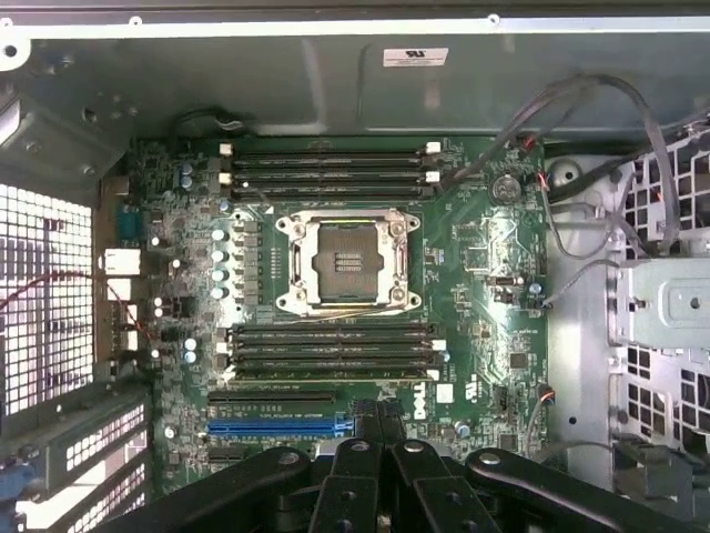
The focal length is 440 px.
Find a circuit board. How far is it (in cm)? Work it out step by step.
Location: (282, 324)
Endpoints: (147, 317), (538, 304)
Span in the image = sqrt((538 - 147)^2 + (317 - 304)^2) = 391 px
Physical span: about 27.9 cm
Depth = focal length * physical span / span in the image = 440 * 27.9 / 391 = 31.4 cm
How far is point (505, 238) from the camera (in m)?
0.31
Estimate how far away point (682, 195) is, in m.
0.27
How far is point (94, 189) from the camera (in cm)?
27.8
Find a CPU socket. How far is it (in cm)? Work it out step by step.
Location: (346, 254)
Endpoints: (290, 263), (407, 261)
Span in the image = sqrt((407 - 290)^2 + (263 - 261)^2) = 117 px
Physical span: about 8.3 cm
Depth = focal length * physical span / span in the image = 440 * 8.3 / 117 = 31.2 cm
